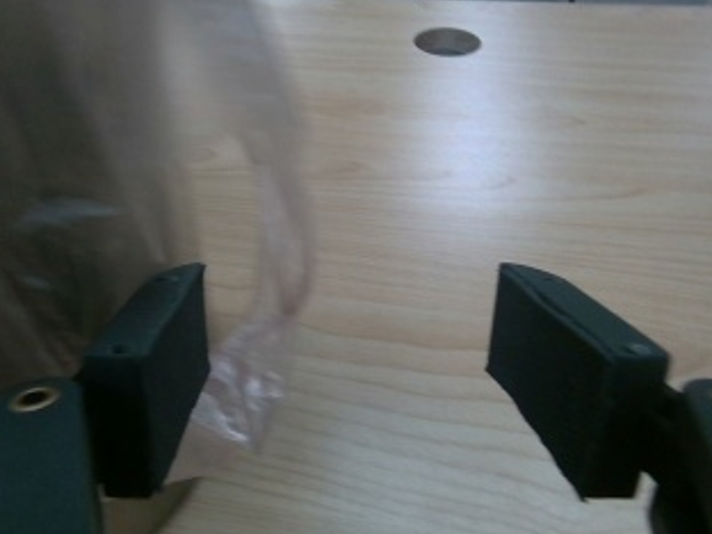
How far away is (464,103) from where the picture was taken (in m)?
0.325

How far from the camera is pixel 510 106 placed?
12.77 inches

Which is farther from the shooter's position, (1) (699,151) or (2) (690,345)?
(1) (699,151)

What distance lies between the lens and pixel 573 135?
0.304 meters

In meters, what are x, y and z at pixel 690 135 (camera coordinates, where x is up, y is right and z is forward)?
(0.076, 0.193, 0.306)

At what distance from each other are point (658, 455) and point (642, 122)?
0.298 meters

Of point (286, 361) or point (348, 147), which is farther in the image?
point (348, 147)

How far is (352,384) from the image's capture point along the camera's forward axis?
0.624 feet

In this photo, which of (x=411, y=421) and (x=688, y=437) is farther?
(x=411, y=421)

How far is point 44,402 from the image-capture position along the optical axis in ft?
0.198

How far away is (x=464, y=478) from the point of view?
6.64 inches

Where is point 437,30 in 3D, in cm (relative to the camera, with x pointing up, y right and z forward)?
(18.7, 6.3, 39.9)

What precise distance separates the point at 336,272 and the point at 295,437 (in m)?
0.079

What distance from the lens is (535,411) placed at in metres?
0.088

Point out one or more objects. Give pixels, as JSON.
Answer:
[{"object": "bag", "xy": [268, 325]}]

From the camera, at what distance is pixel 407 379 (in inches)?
7.56

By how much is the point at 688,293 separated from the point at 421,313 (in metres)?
0.116

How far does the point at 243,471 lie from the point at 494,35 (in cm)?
36.6
